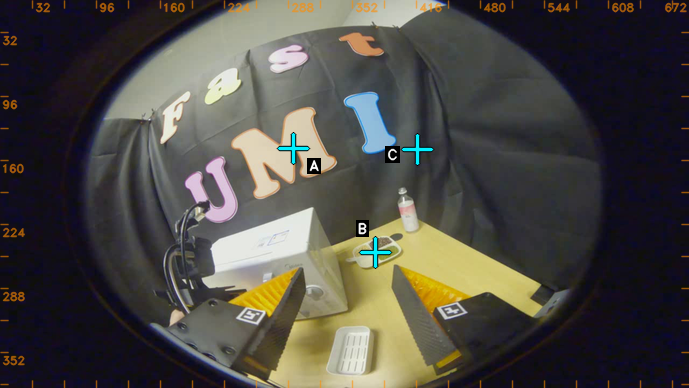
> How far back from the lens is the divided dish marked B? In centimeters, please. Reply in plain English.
Measured from the camera, the divided dish marked B is 54.8 cm away.
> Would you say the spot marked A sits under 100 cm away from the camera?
yep
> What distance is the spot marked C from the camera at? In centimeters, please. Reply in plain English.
Measured from the camera, the spot marked C is 67.3 cm away.
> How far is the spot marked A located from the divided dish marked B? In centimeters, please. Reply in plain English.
The segment joining the spot marked A and the divided dish marked B has a length of 51.5 cm.
